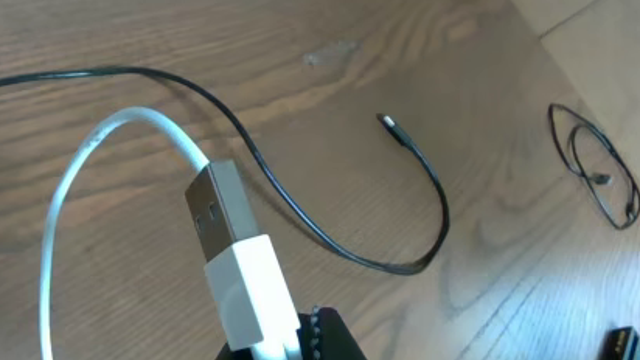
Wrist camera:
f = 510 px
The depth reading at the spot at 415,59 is 59.5 centimeters.
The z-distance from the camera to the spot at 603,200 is 73.6 centimeters.
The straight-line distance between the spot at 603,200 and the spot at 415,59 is 36.4 centimeters.
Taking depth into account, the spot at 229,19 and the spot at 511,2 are 60.5 centimeters apart.
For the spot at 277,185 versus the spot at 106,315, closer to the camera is the spot at 106,315.
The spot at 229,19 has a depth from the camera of 43.6 centimeters.
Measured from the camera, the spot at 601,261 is 65.7 centimeters away.
